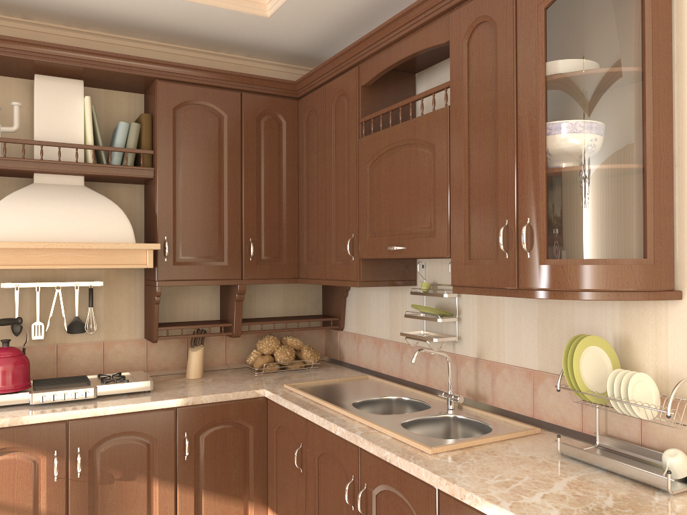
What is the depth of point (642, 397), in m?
1.545
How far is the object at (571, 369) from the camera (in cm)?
170.7
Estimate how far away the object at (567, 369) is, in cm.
172.3
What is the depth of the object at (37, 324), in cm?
270.5
